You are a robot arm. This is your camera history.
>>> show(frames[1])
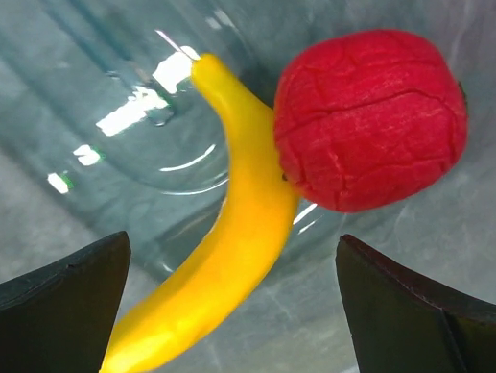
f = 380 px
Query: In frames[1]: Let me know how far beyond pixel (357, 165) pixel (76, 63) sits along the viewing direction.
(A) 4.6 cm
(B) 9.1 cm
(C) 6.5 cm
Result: (C) 6.5 cm
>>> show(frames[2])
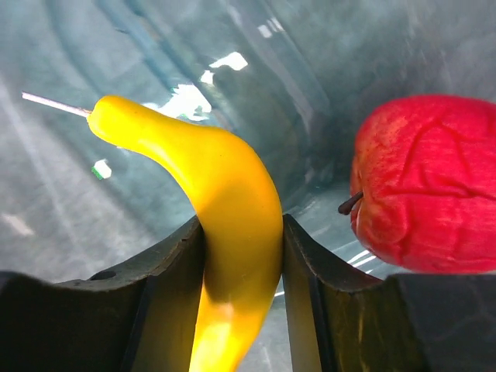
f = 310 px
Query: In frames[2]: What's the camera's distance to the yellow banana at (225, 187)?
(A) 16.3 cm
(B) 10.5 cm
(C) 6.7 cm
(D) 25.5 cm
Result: (B) 10.5 cm
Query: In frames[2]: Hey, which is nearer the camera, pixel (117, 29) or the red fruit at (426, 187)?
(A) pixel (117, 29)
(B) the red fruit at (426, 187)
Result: (B) the red fruit at (426, 187)
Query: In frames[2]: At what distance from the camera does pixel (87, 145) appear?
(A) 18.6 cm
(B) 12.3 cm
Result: (A) 18.6 cm
